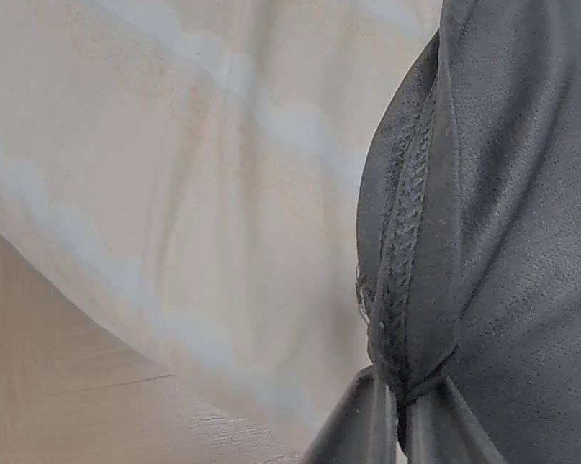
[request] Tell me the distance from the viewpoint to point (179, 367).
[reply] 13.1 centimetres
[request] Estimate the real-world distance between point (143, 329) and point (59, 73).
[reply] 9.6 centimetres
[request] What's the camera depth reading for point (543, 261)?
[reply] 11.6 centimetres
[request] What is the depth value of point (381, 51)?
[reply] 13.5 centimetres
[request] Calculate the distance from point (381, 51) to point (543, 261).
[reply] 10.5 centimetres
[request] What depth does the camera see point (564, 249) at?
[reply] 11.6 centimetres
